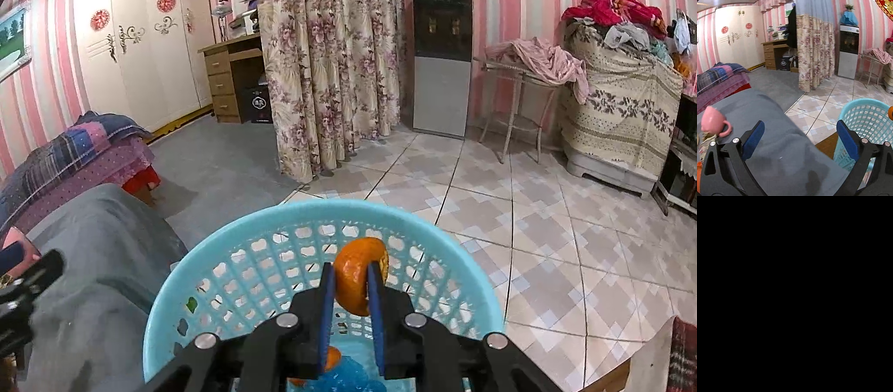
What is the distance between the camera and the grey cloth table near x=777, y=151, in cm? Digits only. 16.3
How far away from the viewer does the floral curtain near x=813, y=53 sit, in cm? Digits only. 95.7
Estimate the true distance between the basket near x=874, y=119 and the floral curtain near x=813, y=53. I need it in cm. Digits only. 92.4
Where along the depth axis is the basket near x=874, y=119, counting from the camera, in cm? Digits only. 25.8
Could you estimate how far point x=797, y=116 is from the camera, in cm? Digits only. 90.3
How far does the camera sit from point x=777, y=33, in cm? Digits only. 197.6
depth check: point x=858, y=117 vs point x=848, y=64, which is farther point x=848, y=64
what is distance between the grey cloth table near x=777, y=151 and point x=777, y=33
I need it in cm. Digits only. 257.1
